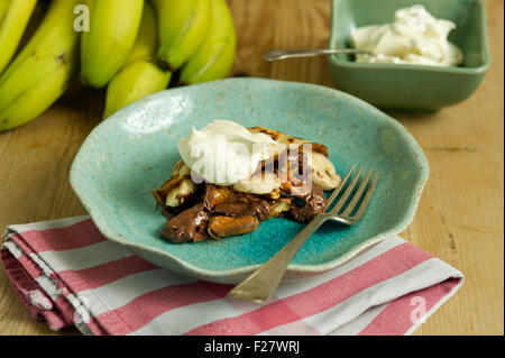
### Could you tell me how far apart the point at (x=159, y=229) and the silver fork near (x=285, y=255) really are? (Unit: inches) No need to be exact.
About 4 inches.

### Which would the camera see as farther away: the dessert on plate or the spoon?
The spoon.

### How far is the point at (x=159, y=229) from where the picture was taken? (Unit: inches) No need to be exact.
About 25 inches.

